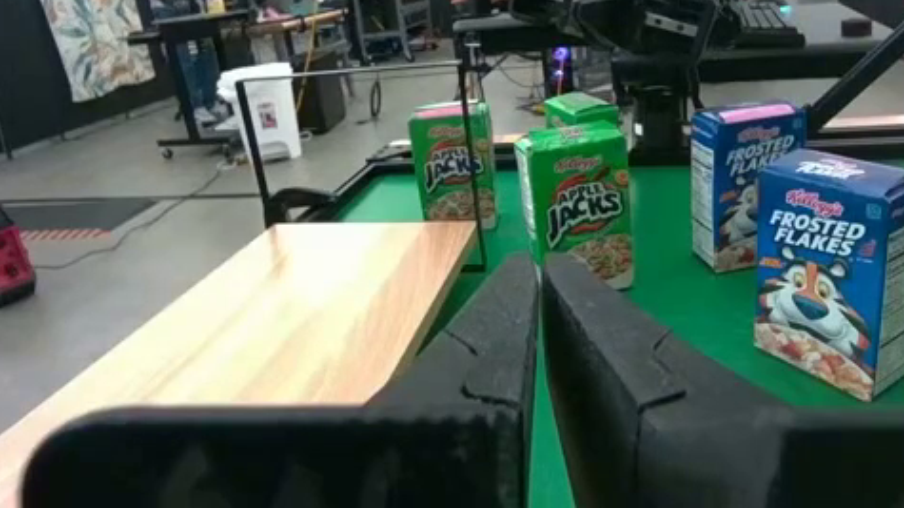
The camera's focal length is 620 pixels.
[request] What is the separation between the fingertips and the green box @ (571,156)?
A. 21.5 centimeters B. 32.9 centimeters
[reply] B
